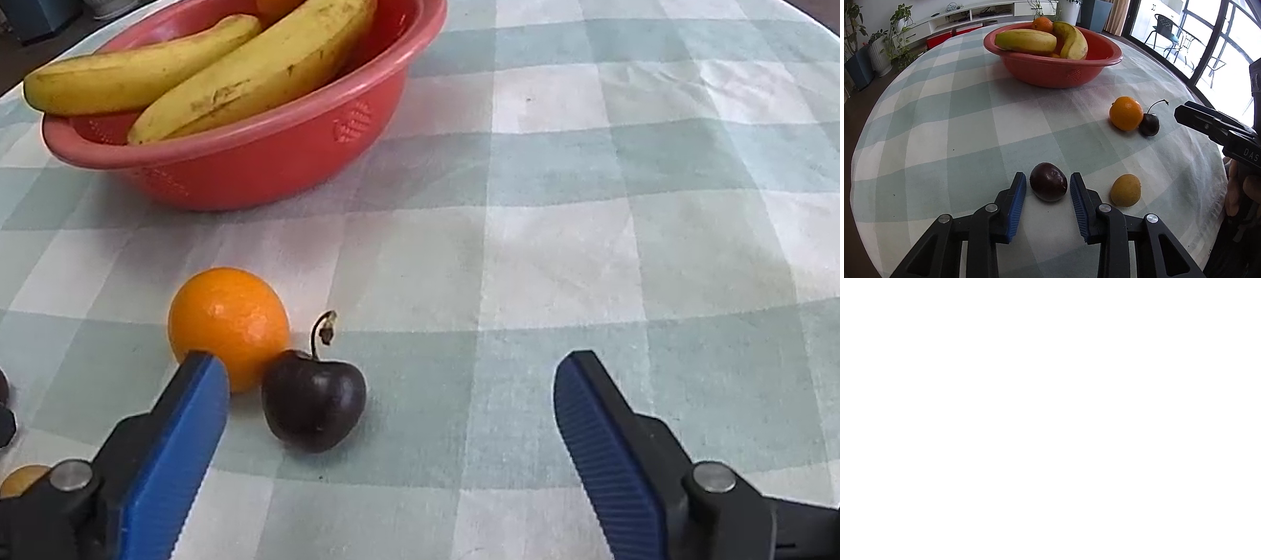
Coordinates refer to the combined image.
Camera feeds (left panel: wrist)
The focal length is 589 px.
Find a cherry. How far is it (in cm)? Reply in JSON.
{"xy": [313, 399], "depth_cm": 15.2}
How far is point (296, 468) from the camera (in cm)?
15.7
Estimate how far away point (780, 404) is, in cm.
13.4
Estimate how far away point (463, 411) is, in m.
0.161
